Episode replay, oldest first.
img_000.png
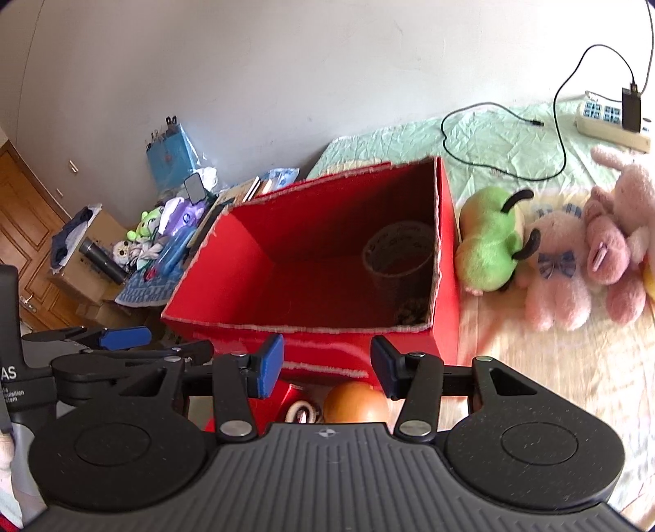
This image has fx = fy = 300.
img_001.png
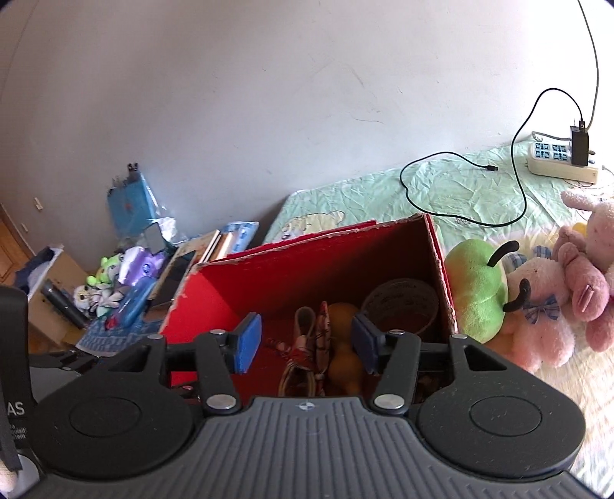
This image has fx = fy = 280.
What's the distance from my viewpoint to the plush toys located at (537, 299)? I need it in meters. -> 0.212 m.
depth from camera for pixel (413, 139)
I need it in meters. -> 0.590 m.
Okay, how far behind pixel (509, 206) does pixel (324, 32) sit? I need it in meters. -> 0.087 m.
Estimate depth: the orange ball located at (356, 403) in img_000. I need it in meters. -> 0.235 m.
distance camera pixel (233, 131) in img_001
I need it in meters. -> 0.671 m.
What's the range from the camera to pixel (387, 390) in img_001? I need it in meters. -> 0.061 m.
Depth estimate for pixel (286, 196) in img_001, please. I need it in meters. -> 0.765 m.
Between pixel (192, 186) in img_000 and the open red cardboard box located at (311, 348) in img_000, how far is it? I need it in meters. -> 0.755 m.
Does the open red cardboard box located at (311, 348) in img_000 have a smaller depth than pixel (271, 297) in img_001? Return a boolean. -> True
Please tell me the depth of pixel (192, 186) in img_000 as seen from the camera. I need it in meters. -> 0.811 m.
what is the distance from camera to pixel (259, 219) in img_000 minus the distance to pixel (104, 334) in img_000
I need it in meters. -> 0.215 m.
